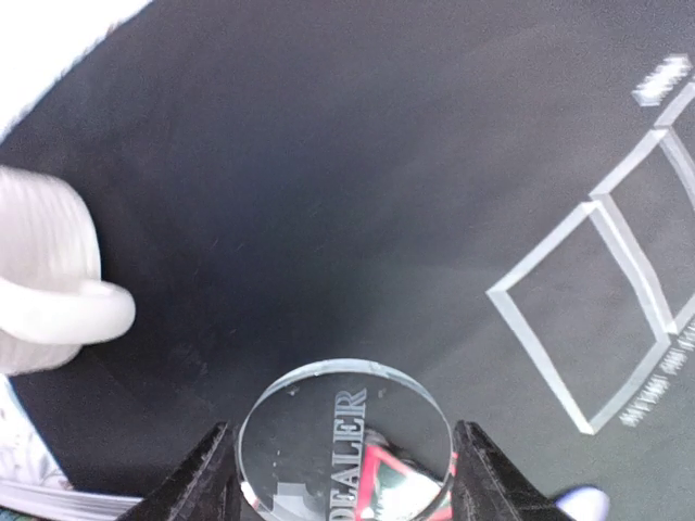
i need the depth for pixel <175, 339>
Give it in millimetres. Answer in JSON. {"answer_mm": 157}
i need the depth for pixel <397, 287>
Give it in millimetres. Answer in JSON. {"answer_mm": 156}
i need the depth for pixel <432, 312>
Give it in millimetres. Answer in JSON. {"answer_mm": 155}
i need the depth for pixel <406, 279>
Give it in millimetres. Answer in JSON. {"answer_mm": 156}
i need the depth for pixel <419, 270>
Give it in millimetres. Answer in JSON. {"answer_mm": 156}
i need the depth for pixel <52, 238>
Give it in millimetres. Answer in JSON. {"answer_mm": 126}
